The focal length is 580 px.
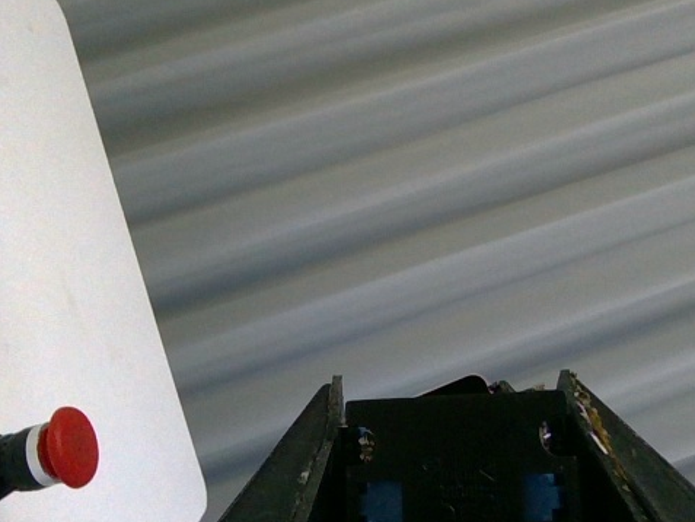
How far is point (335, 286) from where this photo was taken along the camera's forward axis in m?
0.883

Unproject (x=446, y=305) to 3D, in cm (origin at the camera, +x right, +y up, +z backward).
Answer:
(15.3, -6.9, -88.8)

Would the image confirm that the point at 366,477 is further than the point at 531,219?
No

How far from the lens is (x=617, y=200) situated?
91.6cm

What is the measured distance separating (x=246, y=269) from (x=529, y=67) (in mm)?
546

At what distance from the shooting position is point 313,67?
903 millimetres

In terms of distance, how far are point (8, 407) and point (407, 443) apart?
1.109 ft

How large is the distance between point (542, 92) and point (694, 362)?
507 mm

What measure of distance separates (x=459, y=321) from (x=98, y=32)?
0.688 meters

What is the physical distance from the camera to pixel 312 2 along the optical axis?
0.916m

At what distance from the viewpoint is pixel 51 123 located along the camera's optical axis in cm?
55.0

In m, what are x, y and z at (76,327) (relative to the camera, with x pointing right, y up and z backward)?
(-0.208, -0.051, -0.461)

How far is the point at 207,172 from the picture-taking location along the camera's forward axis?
88.5 centimetres

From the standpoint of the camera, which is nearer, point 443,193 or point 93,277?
point 93,277

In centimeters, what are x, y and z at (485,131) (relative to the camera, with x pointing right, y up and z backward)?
(21.8, 20.3, -90.9)

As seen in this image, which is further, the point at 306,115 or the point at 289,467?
the point at 306,115

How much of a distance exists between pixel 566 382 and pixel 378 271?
797 mm

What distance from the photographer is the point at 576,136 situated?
0.918 metres

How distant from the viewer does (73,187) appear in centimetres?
54.8

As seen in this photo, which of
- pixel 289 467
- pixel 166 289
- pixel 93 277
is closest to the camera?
pixel 289 467

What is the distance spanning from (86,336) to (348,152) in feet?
1.714

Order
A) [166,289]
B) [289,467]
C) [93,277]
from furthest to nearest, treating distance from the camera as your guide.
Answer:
[166,289], [93,277], [289,467]

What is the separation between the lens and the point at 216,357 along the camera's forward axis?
872 millimetres
